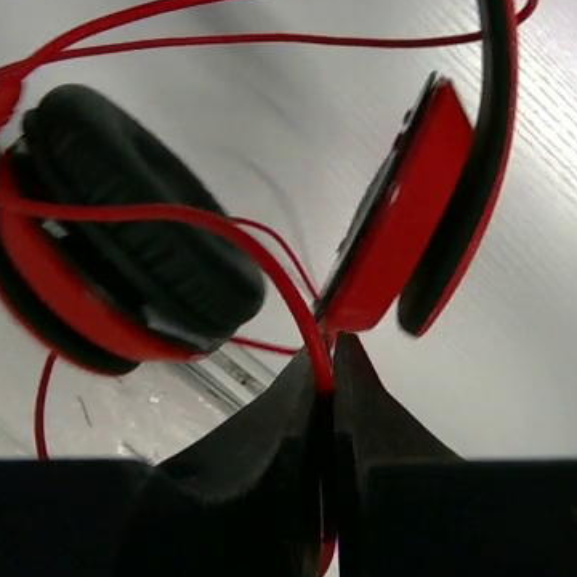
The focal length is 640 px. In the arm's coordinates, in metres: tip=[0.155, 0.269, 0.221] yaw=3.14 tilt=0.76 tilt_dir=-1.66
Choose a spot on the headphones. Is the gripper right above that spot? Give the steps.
Headphones: pixel (116, 294)
Spot straight below the gripper: (320, 259)
Gap right in the picture ≈ -0.060 m
Gap up in the picture ≈ 0.008 m (as if seen from straight overhead; perspective puts the point's pixel below the landing spot)
Picture right, in the arm's axes = (cos(yaw), sin(yaw)) = (cos(3.14), sin(3.14)) = (-1.000, 0.002)
Picture up, in the arm's axes = (-sin(yaw), cos(yaw)) = (-0.002, -1.000)
Move = gap right · picture right + gap up · picture up = -0.060 · (-1.000, 0.002) + 0.008 · (-0.002, -1.000) = (0.060, -0.008) m
Goal = tip + move = (0.155, 0.269) + (0.060, -0.008) = (0.215, 0.261) m
Length of the move = √(0.060² + (-0.008)²) = 0.061 m
Lined up (within 0.02 m)? 0.061 ≥ 0.02, so no
